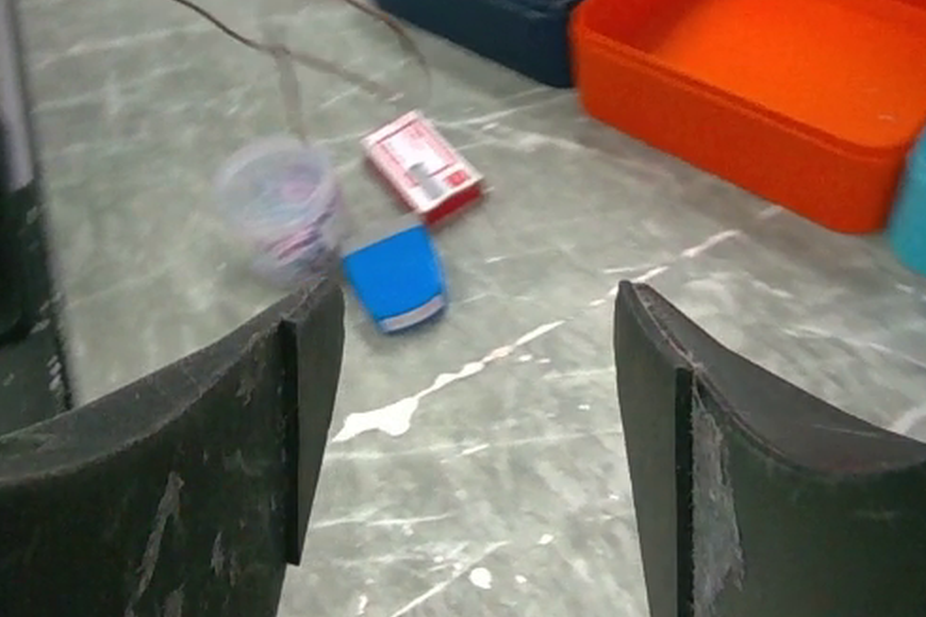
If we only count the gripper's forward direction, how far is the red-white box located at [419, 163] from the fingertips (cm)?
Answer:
21.7 cm
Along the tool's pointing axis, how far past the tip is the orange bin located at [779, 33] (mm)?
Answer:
315 mm
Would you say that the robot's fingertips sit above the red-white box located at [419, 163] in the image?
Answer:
no
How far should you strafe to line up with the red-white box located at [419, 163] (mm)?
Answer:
left: 43 mm
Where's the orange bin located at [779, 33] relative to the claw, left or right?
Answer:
right
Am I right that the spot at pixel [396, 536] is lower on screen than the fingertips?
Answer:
yes
